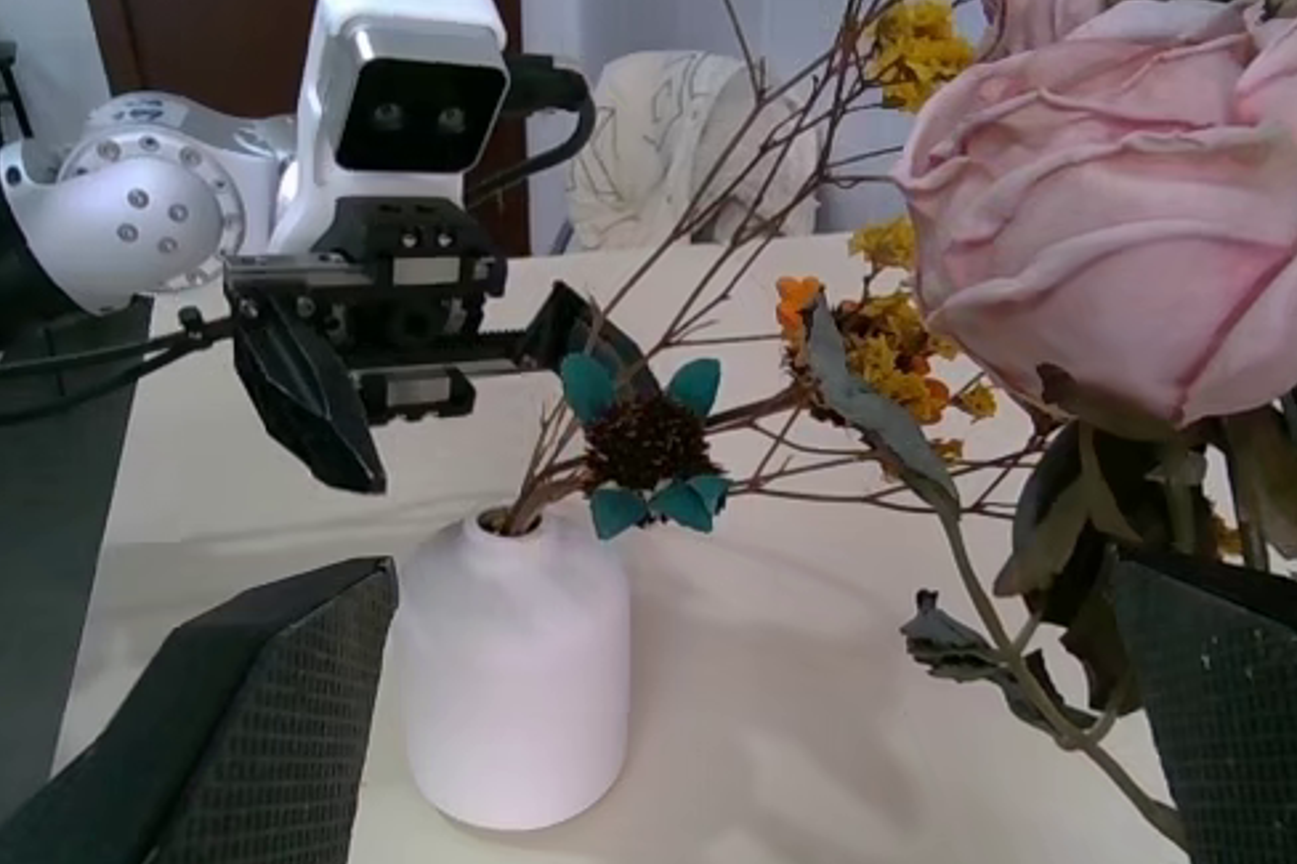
object width the tall vase at pixel <511, 620>: 7 centimeters.
the tall vase at pixel <511, 620> depth (from camera): 31 centimeters.
